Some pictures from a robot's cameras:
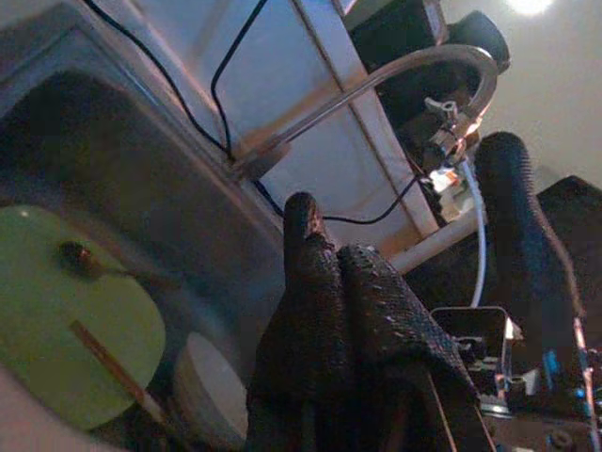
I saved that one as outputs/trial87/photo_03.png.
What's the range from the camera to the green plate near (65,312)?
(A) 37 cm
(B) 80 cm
A
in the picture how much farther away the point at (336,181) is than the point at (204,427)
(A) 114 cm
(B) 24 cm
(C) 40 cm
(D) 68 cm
B
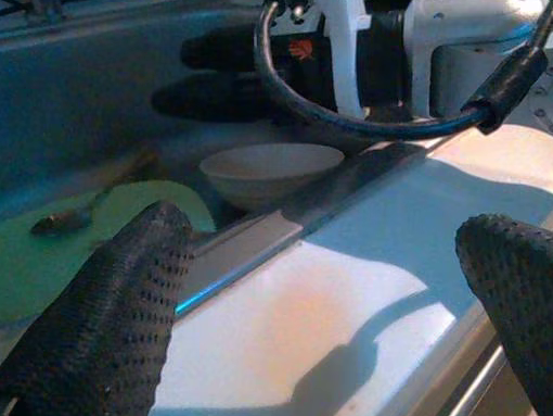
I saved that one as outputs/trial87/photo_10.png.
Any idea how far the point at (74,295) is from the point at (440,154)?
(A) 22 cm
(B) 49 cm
A
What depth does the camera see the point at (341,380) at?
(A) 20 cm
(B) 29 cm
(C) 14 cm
C
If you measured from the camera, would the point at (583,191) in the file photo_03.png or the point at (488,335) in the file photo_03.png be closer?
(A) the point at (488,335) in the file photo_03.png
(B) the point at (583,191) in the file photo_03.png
A
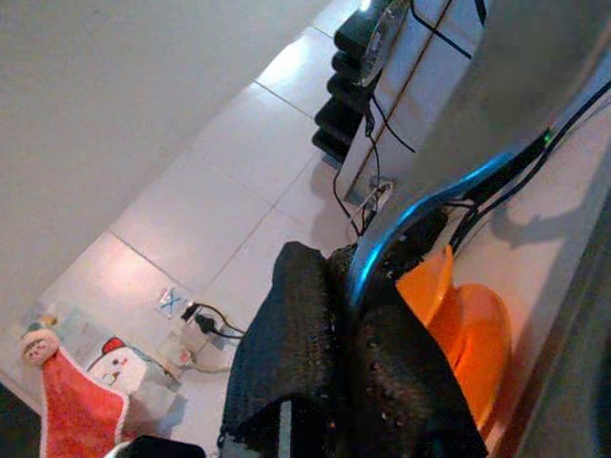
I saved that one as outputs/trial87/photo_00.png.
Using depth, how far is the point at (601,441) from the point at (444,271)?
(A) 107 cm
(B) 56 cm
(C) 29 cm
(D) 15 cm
D
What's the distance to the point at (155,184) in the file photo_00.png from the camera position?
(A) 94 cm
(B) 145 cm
A
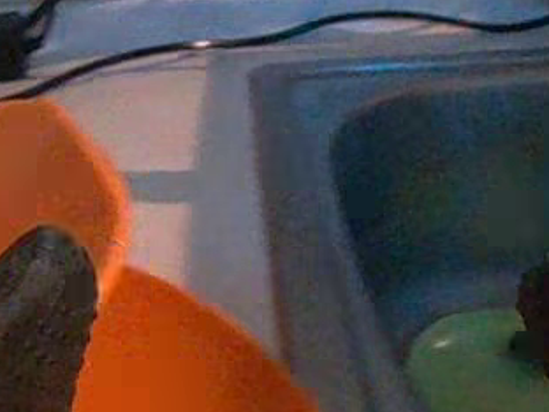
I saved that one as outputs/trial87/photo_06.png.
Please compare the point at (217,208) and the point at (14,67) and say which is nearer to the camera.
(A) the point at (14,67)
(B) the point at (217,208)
B
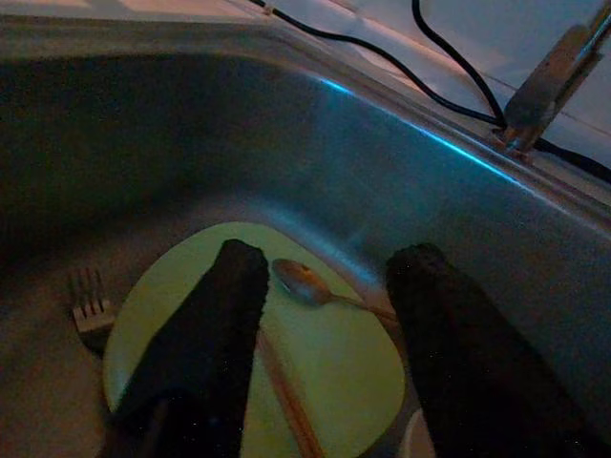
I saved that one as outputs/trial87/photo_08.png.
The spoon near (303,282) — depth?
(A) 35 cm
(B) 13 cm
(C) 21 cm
A
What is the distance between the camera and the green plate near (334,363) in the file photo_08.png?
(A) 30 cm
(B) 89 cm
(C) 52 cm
A
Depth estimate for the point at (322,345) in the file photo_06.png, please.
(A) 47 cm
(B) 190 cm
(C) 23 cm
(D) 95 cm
C
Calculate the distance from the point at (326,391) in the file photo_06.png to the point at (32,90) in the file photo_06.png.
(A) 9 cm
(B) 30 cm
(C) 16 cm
B
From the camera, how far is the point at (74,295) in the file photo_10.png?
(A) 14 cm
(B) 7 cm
B
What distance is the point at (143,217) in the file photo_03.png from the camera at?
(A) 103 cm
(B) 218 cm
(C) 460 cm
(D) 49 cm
D
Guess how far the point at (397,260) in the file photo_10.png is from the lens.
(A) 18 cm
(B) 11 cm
A
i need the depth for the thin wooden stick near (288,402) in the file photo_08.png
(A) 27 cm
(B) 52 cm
A
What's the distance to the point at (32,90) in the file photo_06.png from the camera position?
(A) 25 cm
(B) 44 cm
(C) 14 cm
B
